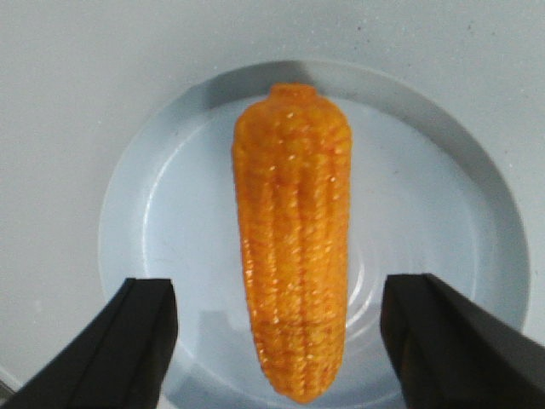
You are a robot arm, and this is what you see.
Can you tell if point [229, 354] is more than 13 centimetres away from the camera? Yes
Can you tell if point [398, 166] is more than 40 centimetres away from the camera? No
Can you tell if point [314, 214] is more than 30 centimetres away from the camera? No
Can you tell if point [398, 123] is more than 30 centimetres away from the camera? No
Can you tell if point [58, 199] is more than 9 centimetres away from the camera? Yes
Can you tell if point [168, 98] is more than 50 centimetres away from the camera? No
